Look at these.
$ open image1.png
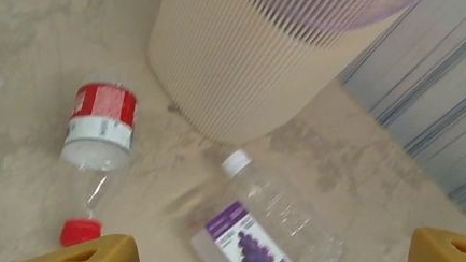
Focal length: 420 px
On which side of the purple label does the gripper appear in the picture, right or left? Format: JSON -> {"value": "right"}
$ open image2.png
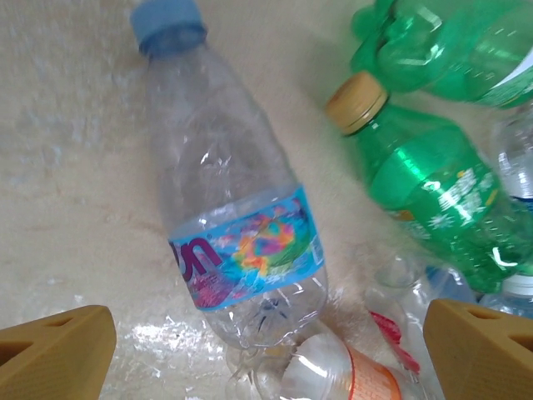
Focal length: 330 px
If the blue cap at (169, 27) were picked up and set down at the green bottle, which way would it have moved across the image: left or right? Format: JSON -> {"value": "right"}
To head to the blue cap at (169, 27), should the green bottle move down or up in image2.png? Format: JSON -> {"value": "up"}
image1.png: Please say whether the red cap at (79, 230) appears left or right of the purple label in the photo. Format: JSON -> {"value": "left"}
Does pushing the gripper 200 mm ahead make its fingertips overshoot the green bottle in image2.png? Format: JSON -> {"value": true}
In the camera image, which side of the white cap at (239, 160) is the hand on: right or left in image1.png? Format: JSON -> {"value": "right"}
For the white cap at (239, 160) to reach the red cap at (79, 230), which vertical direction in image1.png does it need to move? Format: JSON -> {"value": "down"}
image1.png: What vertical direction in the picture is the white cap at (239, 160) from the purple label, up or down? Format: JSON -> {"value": "up"}
